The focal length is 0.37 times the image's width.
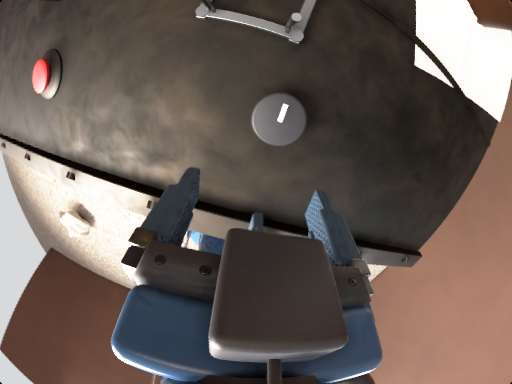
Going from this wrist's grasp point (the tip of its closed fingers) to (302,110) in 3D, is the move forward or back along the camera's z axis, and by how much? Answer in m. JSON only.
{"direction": "forward", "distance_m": 0.067}

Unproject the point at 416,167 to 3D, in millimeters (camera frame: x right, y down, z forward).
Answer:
(325, -50, 291)

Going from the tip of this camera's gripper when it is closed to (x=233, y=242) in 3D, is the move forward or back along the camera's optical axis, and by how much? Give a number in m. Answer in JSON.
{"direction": "back", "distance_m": 0.108}

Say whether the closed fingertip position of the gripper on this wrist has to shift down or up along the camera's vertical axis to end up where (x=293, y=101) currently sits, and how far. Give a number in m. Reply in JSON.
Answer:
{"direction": "up", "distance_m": 0.114}

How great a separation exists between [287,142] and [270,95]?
0.067 m

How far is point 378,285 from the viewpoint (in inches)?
72.64

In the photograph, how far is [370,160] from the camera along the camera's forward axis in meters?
0.289

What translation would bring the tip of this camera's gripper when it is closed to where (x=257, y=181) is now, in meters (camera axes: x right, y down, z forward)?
(0.002, -0.018, 0.157)

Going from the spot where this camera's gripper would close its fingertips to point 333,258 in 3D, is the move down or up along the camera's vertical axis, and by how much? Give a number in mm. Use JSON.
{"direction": "down", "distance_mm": 39}

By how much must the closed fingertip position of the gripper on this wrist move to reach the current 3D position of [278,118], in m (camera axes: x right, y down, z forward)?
(0.028, -0.094, 0.072)

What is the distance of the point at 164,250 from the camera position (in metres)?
0.066

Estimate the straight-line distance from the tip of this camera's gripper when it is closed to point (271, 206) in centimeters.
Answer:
18.9

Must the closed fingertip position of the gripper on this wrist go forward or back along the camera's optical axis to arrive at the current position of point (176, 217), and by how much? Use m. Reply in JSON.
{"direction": "back", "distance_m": 0.060}

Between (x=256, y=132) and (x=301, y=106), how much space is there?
0.223 ft

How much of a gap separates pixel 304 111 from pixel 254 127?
0.068m

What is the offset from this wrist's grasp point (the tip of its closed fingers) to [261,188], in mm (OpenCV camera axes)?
(9, -7, 164)

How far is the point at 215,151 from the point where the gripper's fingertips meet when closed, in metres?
0.155

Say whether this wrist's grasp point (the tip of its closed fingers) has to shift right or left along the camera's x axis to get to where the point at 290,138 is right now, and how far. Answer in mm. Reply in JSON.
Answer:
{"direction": "right", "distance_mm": 46}

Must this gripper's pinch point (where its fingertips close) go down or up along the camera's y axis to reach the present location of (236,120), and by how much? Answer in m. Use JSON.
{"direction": "up", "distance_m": 0.102}

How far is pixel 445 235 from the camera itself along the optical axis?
1.180 m
